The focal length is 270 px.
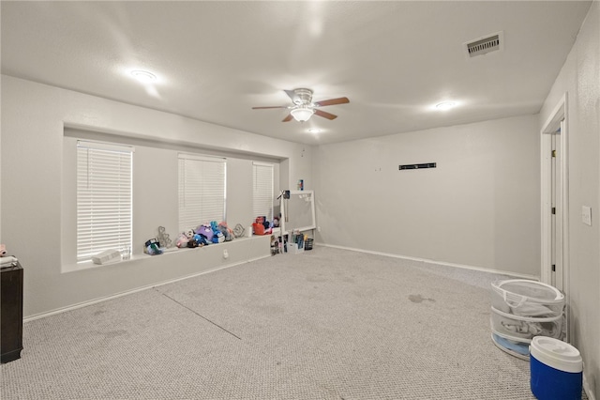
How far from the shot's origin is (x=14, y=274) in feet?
7.29

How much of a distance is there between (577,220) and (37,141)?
507 centimetres

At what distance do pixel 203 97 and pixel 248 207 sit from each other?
2.79 metres

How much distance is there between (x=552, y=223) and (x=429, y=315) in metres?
2.23

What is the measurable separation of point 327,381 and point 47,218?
3.36m

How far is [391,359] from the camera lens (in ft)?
7.16

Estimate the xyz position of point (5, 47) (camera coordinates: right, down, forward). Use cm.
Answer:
(-244, -126, 224)

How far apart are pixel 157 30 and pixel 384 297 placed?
360 centimetres

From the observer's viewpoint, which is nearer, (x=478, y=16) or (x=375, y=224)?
(x=478, y=16)

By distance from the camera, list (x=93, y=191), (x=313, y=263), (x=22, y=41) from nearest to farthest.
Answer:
(x=22, y=41), (x=93, y=191), (x=313, y=263)

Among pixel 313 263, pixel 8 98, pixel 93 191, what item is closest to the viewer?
pixel 8 98

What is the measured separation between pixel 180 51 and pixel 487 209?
16.3ft

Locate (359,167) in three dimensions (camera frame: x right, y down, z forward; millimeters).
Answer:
(1346, -731, 6129)

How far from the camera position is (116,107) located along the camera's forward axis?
11.5ft

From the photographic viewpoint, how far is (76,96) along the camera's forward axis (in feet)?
10.4

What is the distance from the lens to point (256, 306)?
3205 mm

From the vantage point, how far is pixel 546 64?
2574mm

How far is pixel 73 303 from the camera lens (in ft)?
10.4

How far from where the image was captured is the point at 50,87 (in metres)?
2.99

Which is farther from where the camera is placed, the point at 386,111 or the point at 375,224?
the point at 375,224

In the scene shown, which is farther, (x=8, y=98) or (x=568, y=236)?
(x=8, y=98)

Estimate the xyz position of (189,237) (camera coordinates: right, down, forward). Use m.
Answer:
(-1.87, 0.63, 4.61)

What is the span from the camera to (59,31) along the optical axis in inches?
80.5
